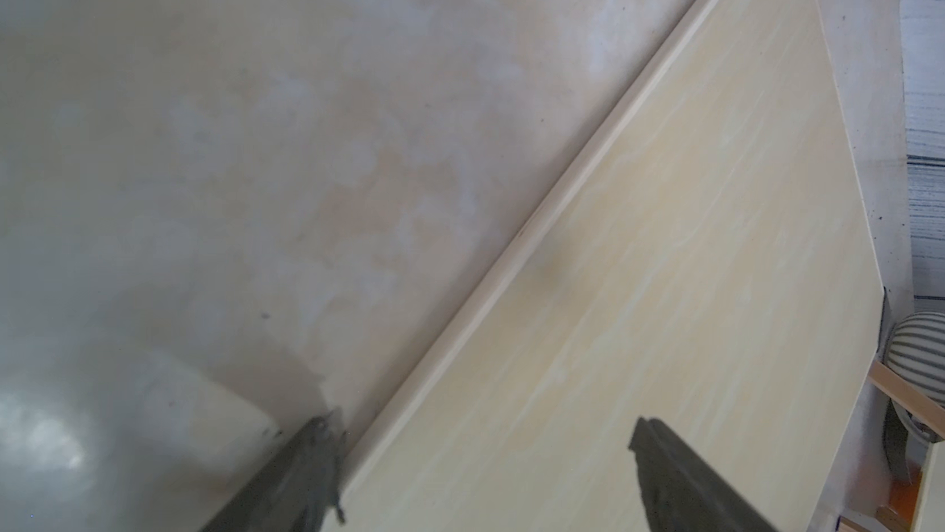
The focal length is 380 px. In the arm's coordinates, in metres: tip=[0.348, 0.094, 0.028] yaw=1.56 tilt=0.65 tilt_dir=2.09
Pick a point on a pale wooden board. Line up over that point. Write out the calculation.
Pale wooden board: pixel (687, 305)
Going straight down, the gripper lands at: (453, 406)
Error right in the picture ~ 0.110 m
Error up in the picture ~ 0.005 m
Picture right, in the arm's axes = (cos(yaw), sin(yaw)) = (cos(1.56), sin(1.56)) = (0.011, 1.000)
Picture up, in the arm's axes = (-sin(yaw), cos(yaw)) = (-1.000, 0.011)
Move = error right * picture right + error up * picture up = 0.110 * (0.011, 1.000) + 0.005 * (-1.000, 0.011) = (-0.004, 0.110) m
Goal = tip + move = (0.348, 0.094) + (-0.004, 0.110) = (0.344, 0.204) m
Length of the move = sqrt((-0.004)**2 + 0.110**2) = 0.110 m
Already lined up (within 0.02 m)? 0.110 >= 0.02, so no
